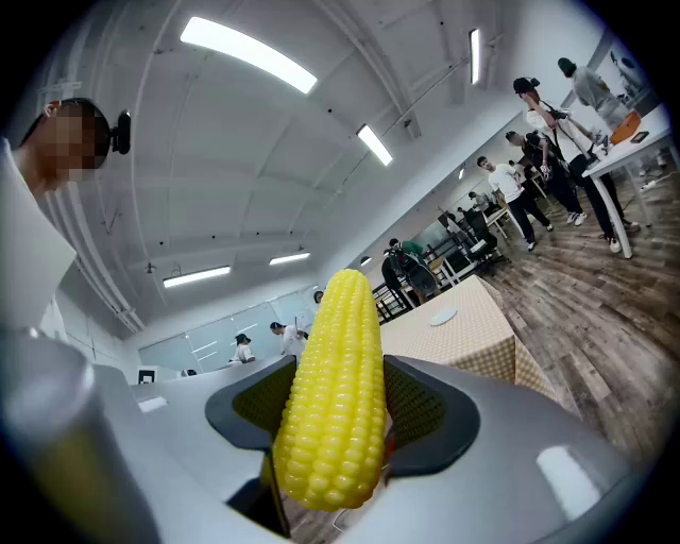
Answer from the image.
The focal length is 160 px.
1. Distance of the plate at (x=443, y=316) relative to the point at (x=420, y=154), in feet? Reply in plain English.
Taking depth into account, the point at (x=420, y=154) and the plate at (x=443, y=316) are 13.6 feet apart.
2. Kindly provide the distance between the point at (x=248, y=291) and the point at (x=336, y=199). Answer in feet. Reply in plain English.
A straight line from the point at (x=248, y=291) to the point at (x=336, y=199) would be 11.4 feet long.
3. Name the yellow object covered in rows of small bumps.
An ear of corn
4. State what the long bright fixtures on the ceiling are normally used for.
Lighting the room
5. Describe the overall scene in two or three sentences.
A gripper holds a yellow ear of corn in the foreground of a large white room with wood-look flooring and bright ceiling lights. Behind it is a table with a checkered cloth and a pale round item on top. Several people are standing around the room, some near other tables.
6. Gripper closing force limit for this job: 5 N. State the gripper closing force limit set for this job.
5 N
